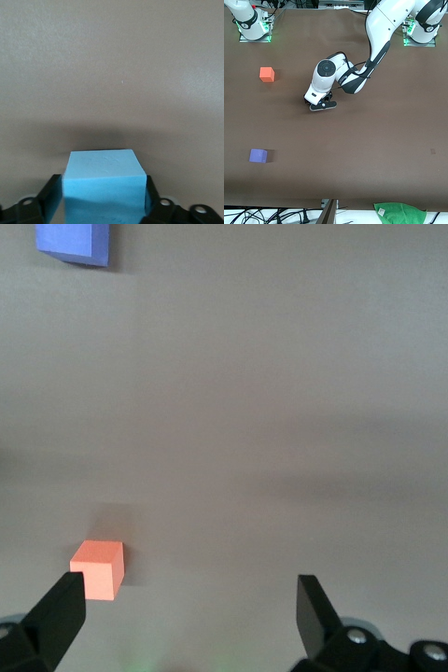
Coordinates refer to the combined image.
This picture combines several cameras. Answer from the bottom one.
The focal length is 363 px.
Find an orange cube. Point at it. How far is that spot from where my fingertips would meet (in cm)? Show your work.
Where the fingertips would meet: at (194, 580), depth ~ 16.4 cm
Orange cube: at (97, 568), depth ~ 51.4 cm
Forward = object depth - fingertip depth = 51.4 - 16.4 = 35.0 cm
Right of the fingertips ~ -16.1 cm
Down from the fingertips ~ 11.0 cm
Total distance = sqrt(forward**2 + right**2 + down**2) = sqrt(35.0**2 + (-16.1)**2 + 11.0**2) = 40.1 cm
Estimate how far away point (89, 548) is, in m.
0.548
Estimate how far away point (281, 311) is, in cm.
46.0
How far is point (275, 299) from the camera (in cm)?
45.6
